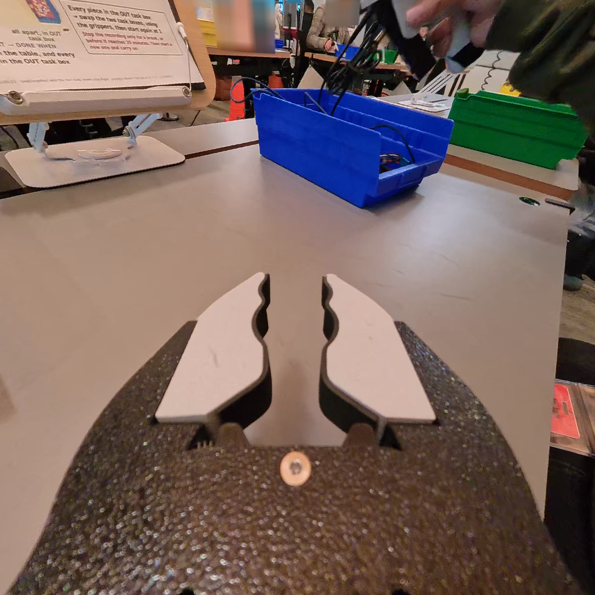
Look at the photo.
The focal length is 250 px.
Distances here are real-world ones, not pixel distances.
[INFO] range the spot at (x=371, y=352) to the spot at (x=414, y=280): 229 millimetres.
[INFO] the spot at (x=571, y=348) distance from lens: 294 millimetres.
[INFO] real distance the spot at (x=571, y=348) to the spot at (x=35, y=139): 756 millimetres.
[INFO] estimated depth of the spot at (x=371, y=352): 80 millimetres.
